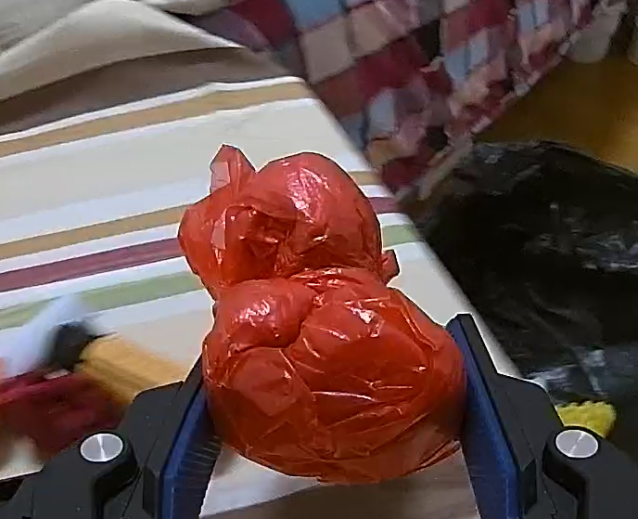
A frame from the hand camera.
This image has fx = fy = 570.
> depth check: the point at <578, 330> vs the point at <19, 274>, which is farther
point at <578, 330>
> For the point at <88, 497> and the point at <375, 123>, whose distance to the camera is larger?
point at <375, 123>
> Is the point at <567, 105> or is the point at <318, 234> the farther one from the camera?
point at <567, 105>
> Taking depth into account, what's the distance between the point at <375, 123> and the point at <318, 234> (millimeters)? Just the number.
576
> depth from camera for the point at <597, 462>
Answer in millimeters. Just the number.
72
